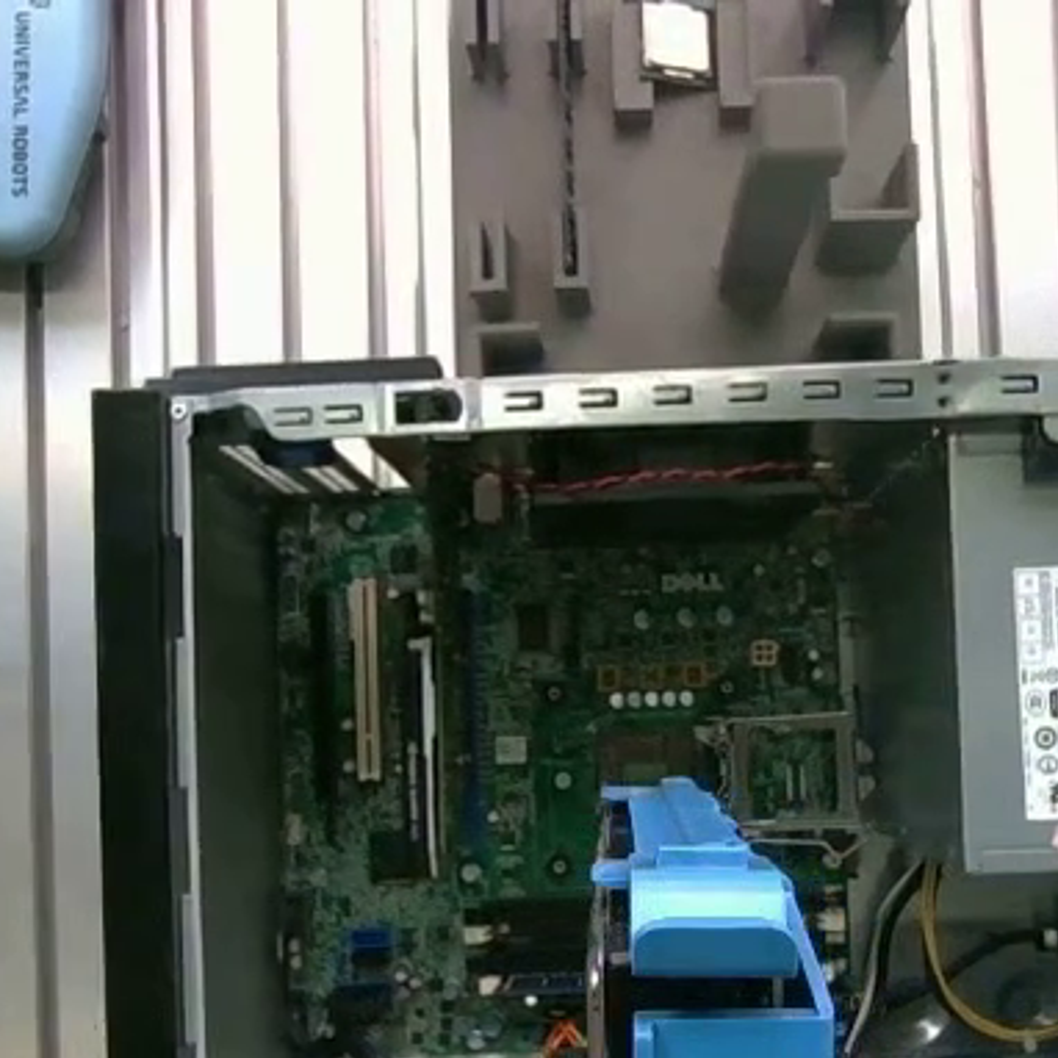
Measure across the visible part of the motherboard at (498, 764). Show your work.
Real span ≈ 24.7 cm
Edges: (286, 768), (864, 758)
Span in the image = √((864 − 286)² + (768 − 758)²) = 578 px
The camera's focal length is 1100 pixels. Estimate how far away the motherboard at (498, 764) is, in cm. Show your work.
Depth = focal length × real span ÷ span in the image = 1100 × 24.7 ÷ 578 = 47.0 cm
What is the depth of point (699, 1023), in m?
0.11
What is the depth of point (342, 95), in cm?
50.7
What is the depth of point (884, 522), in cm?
42.1
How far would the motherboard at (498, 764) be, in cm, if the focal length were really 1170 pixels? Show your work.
Depth = focal length × real span ÷ span in the image = 1170 × 24.7 ÷ 578 = 50.0 cm
